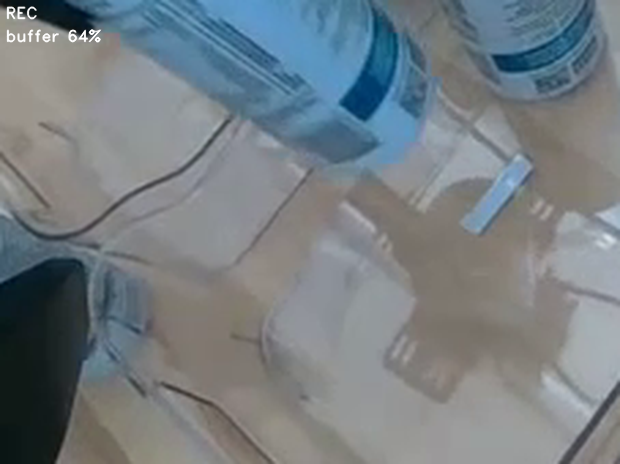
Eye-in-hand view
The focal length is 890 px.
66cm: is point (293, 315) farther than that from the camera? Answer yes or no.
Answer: no
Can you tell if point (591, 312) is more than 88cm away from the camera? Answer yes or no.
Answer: no
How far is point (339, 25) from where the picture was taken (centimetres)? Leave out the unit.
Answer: 25.1
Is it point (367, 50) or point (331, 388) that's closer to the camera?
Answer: point (367, 50)
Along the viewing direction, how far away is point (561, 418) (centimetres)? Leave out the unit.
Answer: 34.7
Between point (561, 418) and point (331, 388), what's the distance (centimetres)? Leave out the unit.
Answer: 9.6
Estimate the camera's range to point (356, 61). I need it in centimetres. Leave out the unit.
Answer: 25.9
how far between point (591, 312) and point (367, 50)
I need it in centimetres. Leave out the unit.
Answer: 15.5
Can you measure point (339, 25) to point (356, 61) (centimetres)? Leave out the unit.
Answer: 1.3
